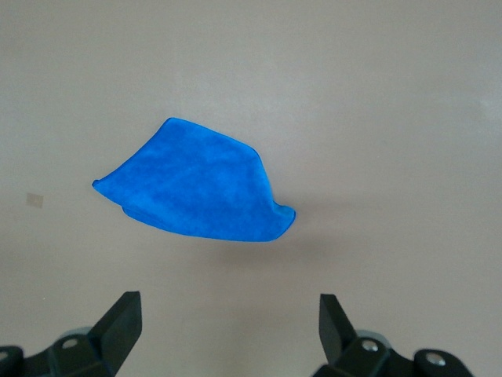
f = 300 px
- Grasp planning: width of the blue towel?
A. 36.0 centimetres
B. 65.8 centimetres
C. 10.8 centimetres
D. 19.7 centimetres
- D
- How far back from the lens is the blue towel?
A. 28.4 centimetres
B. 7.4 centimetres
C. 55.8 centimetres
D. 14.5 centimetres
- C
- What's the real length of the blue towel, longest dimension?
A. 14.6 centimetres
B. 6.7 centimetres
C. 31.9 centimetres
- C
